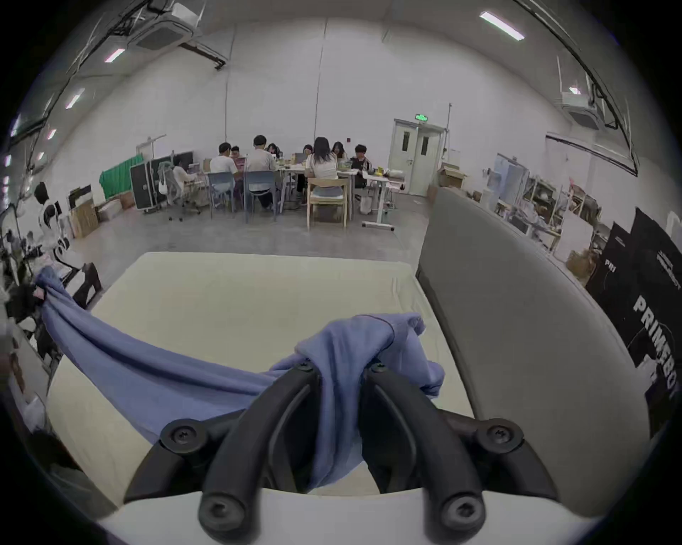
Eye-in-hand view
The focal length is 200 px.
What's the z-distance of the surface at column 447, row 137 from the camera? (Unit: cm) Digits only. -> 441.4
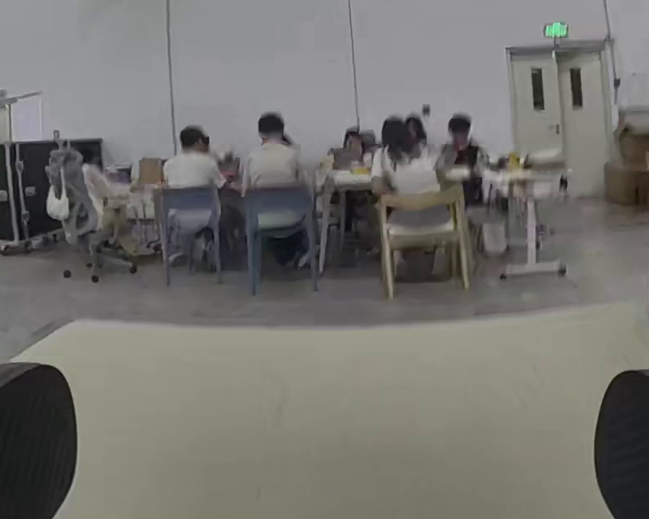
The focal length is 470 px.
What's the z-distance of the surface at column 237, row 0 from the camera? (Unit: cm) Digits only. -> 552.4
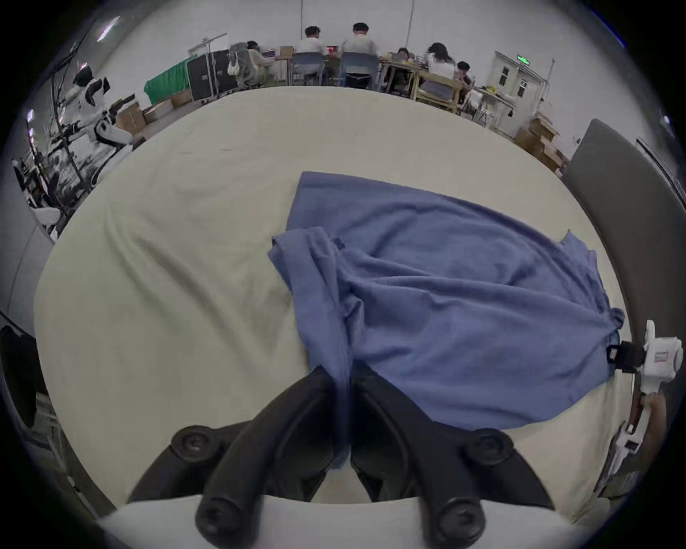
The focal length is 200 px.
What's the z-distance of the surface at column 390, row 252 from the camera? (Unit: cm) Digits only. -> 19.5
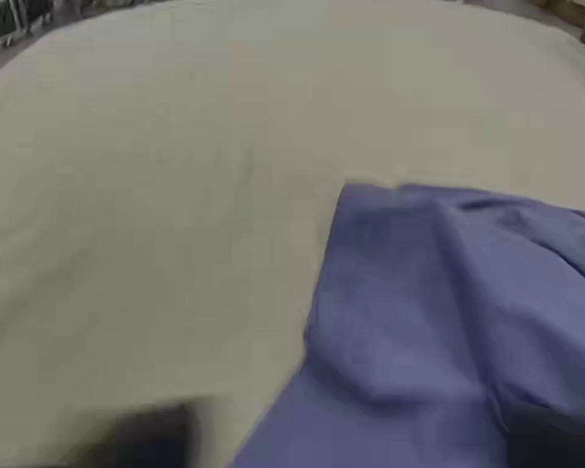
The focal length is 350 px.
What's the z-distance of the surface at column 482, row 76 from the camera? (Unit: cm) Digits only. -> 48.6
